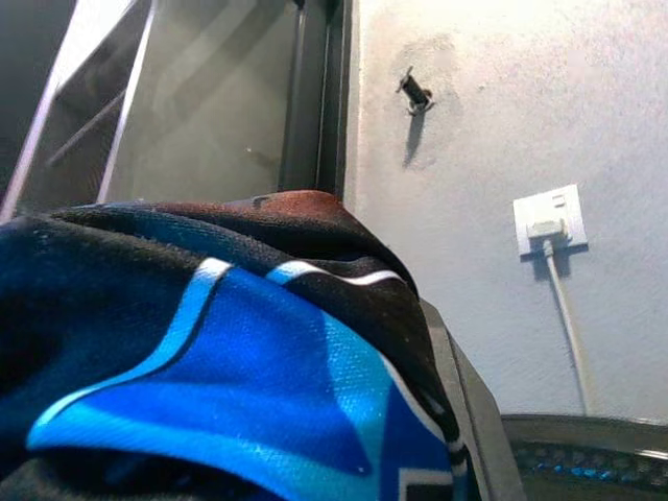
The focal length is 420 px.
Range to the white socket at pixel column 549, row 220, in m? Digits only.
0.509
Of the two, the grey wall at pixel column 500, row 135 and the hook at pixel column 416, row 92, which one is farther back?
hook
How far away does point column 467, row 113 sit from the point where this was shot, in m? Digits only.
0.635
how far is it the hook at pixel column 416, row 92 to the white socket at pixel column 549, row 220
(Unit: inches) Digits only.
12.1
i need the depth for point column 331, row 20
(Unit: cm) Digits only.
88.9
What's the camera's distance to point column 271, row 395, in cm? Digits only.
6.5
